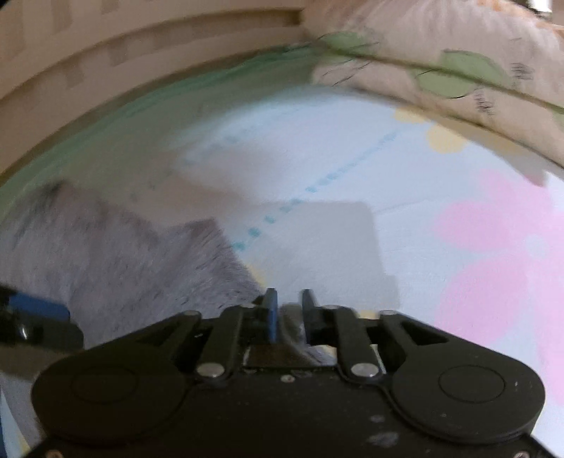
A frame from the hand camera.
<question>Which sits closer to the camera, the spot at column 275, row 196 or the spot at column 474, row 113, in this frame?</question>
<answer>The spot at column 275, row 196</answer>
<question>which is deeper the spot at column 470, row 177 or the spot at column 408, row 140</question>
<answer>The spot at column 408, row 140</answer>
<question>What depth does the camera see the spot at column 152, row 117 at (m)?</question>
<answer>0.360 metres</answer>
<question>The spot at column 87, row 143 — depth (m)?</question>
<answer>0.339 metres</answer>
